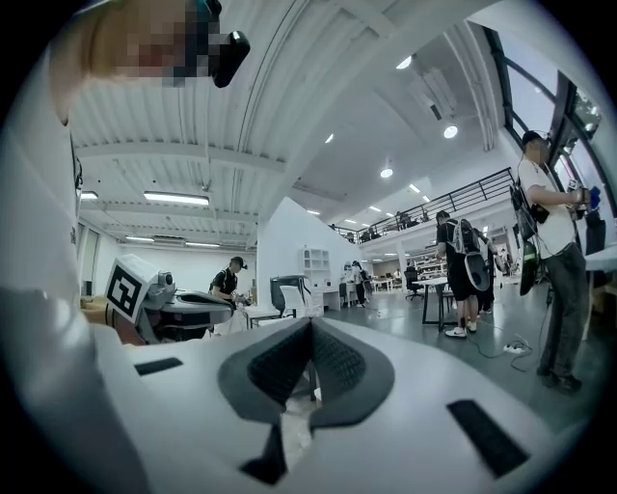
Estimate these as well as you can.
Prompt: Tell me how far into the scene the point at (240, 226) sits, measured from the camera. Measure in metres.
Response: 4.225

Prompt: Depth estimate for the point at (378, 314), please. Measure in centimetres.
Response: 336.8

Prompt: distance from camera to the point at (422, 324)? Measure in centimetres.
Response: 207.6

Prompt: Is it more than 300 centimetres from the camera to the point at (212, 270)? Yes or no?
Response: Yes.

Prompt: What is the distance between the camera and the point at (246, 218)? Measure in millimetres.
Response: 3507

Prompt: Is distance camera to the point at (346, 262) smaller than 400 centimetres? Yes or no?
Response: No.

